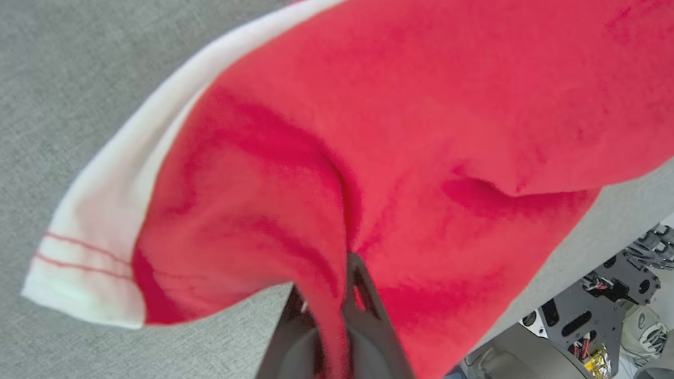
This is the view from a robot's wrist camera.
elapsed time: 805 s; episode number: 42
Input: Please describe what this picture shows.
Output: A dark gripper is pinching a red fabric item with a white stitched edge over a grey surface, with metal parts and assorted clutter visible in the lower right corner.
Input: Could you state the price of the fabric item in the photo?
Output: The price cannot be determined from the photo.
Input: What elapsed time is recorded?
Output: The recorded elapsed time is 805 s.
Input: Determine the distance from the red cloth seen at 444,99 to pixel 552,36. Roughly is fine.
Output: 7 cm.
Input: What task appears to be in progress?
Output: Grasping and handling a cloth, possibly to fold it.
